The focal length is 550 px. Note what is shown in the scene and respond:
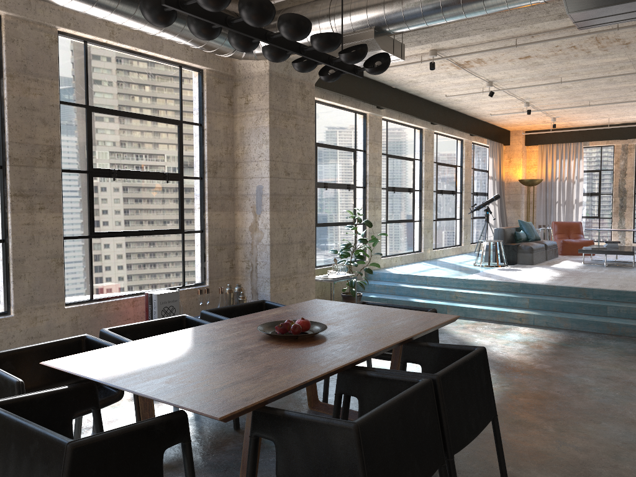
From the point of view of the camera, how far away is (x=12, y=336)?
4710 mm

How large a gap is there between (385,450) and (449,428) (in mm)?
594

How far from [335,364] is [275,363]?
0.30m

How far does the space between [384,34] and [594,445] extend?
385cm

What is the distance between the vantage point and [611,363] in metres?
5.45

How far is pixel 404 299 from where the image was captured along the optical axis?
27.3 ft

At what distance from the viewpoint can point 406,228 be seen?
10.9 meters

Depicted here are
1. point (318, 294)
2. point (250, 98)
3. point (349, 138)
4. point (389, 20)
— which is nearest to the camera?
point (389, 20)

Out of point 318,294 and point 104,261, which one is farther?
point 318,294

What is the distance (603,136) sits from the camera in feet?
46.4

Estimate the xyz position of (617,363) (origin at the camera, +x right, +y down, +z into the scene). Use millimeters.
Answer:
(2967, 1236, 5465)

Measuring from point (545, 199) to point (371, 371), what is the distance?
13.7 meters

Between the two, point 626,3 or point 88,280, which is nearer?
point 626,3

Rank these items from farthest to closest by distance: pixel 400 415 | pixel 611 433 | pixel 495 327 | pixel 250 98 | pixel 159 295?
pixel 495 327
pixel 250 98
pixel 159 295
pixel 611 433
pixel 400 415

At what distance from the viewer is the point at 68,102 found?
201 inches

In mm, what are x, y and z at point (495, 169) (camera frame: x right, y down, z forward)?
(4648, -1809, 14387)

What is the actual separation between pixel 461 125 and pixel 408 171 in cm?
233

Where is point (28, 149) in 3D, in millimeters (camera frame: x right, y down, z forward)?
(-2509, -772, 4770)

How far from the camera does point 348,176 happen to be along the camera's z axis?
908cm

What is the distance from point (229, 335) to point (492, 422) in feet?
5.37

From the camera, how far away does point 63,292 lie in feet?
16.6

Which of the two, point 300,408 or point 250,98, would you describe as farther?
point 250,98

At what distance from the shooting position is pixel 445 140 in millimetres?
12296
